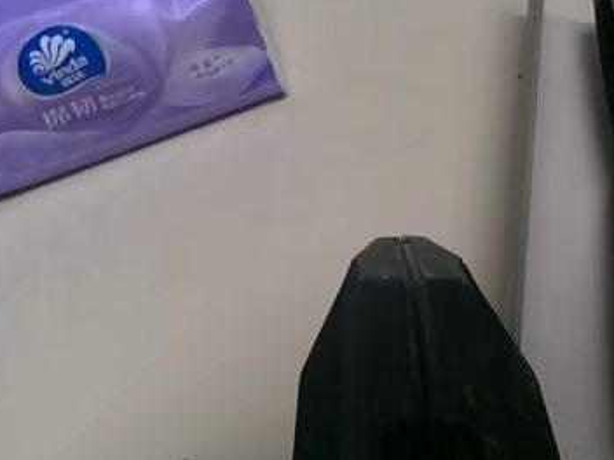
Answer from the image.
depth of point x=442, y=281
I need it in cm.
roughly 9.6 cm

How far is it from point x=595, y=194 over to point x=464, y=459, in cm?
roughly 12.7 cm

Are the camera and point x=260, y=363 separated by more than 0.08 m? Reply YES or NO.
YES

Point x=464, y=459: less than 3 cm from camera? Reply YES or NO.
NO

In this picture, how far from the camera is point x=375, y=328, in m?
roughly 0.087 m

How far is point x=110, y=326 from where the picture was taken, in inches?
roughly 7.9 in

